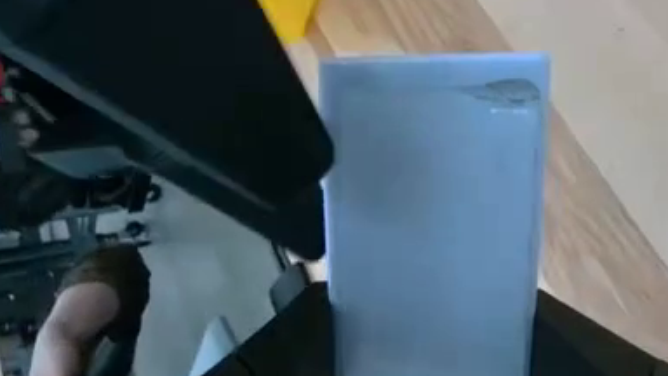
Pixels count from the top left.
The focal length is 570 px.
depth of the pale grey-white block at (435,237)
Answer:
roughly 0.087 m
camera to the point at (601,26) distance pls
Answer:
roughly 0.188 m
The point at (397,72) vs the point at (561,35), which is nearer the lens?
Answer:
the point at (397,72)
